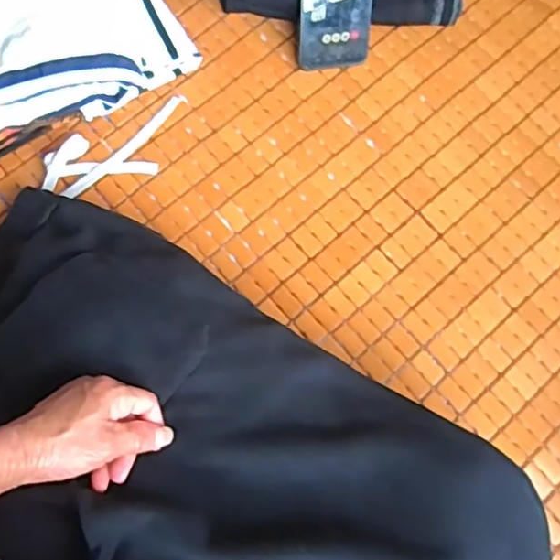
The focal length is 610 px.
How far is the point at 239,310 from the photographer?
513mm

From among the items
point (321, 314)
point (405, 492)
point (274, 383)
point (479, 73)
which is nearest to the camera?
point (405, 492)

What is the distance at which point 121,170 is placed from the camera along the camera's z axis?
24.96 inches

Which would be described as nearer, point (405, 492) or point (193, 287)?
point (405, 492)

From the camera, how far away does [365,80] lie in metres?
0.706

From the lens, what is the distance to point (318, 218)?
0.653 meters

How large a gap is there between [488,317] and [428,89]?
10.40 inches

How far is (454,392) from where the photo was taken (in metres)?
0.627

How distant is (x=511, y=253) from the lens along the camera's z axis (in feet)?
2.210

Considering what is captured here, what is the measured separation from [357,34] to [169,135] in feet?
0.770

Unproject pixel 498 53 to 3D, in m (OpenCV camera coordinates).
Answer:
(0.247, -0.262, 0.738)

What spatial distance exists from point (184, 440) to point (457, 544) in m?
0.199

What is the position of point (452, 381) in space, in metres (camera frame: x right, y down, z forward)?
(0.167, 0.100, 0.630)

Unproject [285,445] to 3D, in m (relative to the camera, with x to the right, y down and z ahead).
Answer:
(0.002, 0.124, 0.463)

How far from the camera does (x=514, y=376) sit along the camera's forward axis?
2.108 feet

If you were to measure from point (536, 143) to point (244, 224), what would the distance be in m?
0.344

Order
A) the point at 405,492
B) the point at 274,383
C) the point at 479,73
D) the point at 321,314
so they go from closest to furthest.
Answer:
the point at 405,492, the point at 274,383, the point at 321,314, the point at 479,73

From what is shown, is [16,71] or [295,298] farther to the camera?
[295,298]

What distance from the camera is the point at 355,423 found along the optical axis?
0.477 meters

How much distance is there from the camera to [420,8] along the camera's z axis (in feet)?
2.222

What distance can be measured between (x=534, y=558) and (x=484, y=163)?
0.412m

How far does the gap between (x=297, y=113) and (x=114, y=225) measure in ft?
0.824

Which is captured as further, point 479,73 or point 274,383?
point 479,73
